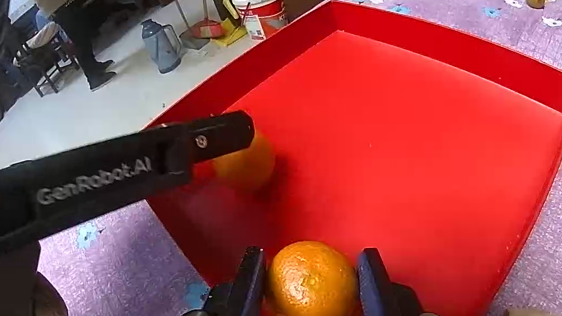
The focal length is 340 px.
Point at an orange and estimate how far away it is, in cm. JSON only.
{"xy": [312, 279], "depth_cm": 11.3}
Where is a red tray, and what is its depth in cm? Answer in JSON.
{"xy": [417, 139], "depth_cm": 20.3}
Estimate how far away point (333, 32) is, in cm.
30.7
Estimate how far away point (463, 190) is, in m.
0.173
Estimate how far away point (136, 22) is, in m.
3.006
